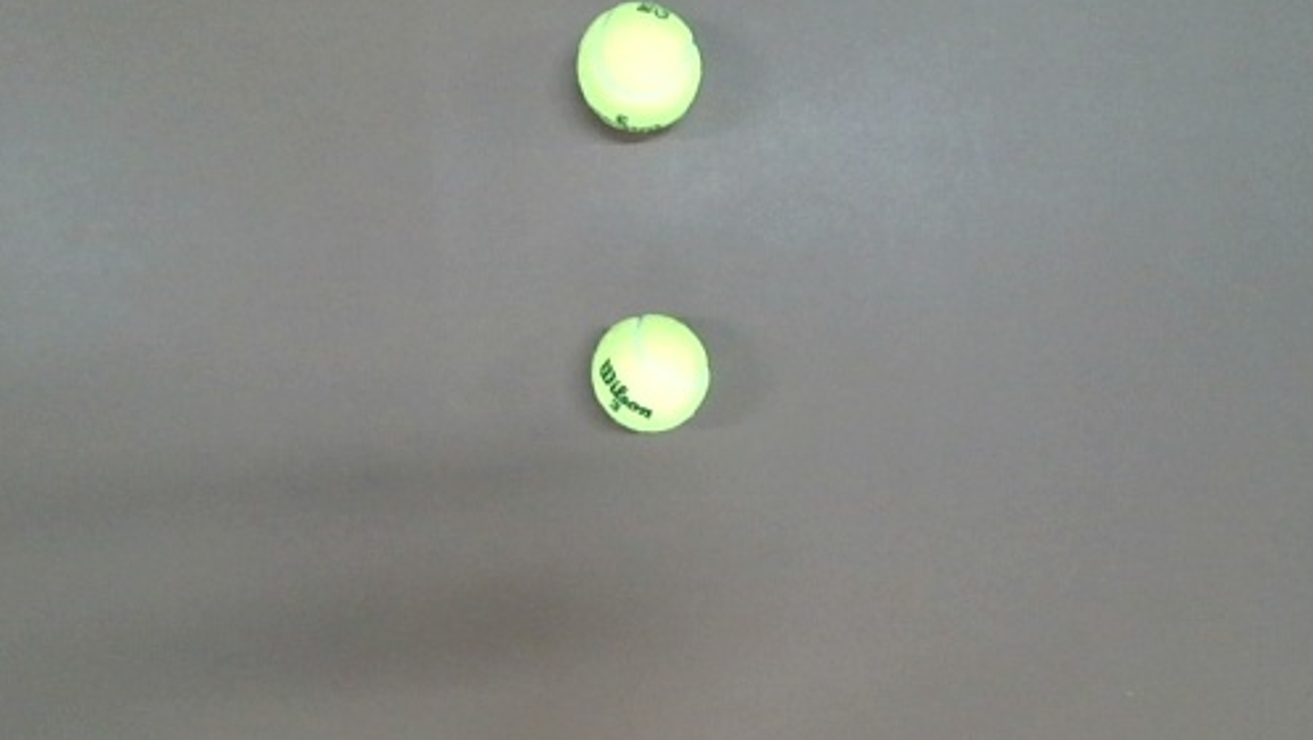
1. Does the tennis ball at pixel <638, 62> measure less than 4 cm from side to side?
Nope
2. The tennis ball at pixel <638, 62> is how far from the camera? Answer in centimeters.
Approximately 54.0 cm.
